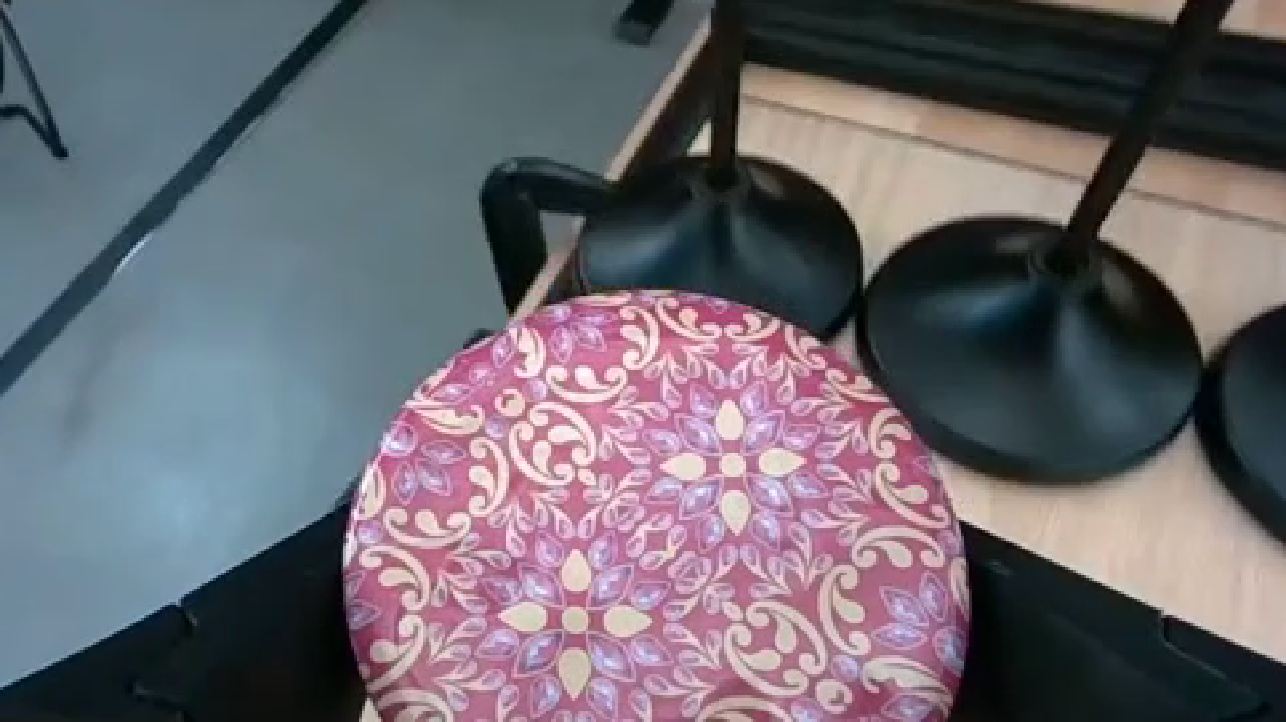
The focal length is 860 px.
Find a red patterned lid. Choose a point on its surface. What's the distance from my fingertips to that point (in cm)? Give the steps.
Where the fingertips would meet: pixel (636, 540), depth ≈ 11.0 cm
Red patterned lid: pixel (658, 566), depth ≈ 8.3 cm
Forward = object depth - fingertip depth = 8.3 - 11.0 = -2.7 cm
Right of the fingertips ≈ 0.0 cm
Down from the fingertips ≈ -0.2 cm
Distance = √(forward² + right² + down²) = √((-2.7)² + 0.0² + (-0.2)²) = 2.7 cm
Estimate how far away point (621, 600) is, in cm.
8.2
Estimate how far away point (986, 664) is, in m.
0.084
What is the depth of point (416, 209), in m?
1.710
